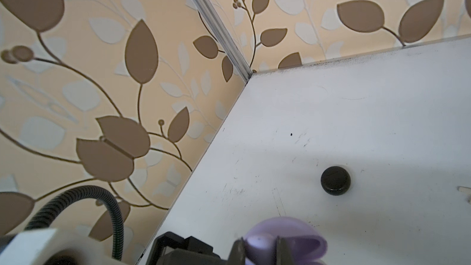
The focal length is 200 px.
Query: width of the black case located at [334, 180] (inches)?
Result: That'd be about 1.9in.
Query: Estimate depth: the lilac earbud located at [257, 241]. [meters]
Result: Looks like 0.088m.
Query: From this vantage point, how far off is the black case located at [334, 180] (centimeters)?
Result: Looks like 34.5cm.
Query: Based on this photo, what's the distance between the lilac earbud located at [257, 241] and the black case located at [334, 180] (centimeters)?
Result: My estimate is 28.9cm.
